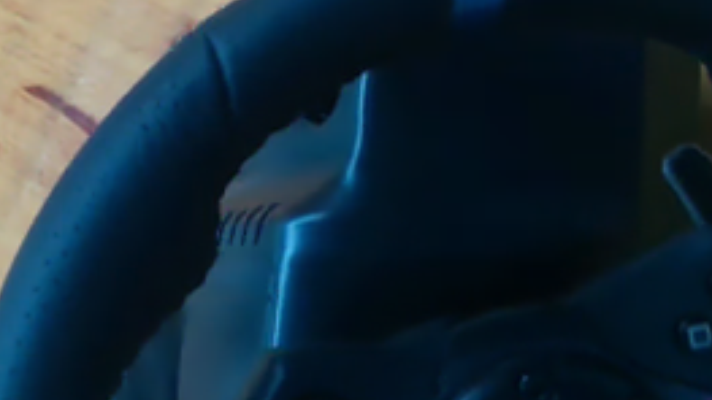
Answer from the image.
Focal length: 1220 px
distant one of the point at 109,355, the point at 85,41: point at 85,41
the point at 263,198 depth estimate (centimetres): 37.3
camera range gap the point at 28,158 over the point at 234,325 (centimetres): 21.1
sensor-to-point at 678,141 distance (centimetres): 39.7
